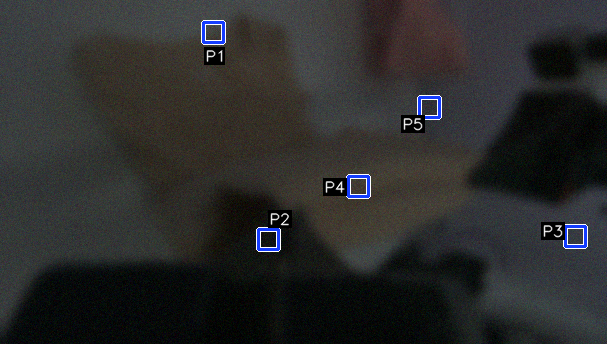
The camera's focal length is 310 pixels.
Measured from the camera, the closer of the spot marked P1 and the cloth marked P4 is the cloth marked P4.
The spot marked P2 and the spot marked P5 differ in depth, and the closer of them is the spot marked P2.
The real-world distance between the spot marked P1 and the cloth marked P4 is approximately 25 cm.
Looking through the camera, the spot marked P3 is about 65 cm away.
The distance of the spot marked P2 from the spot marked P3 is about 81 cm.
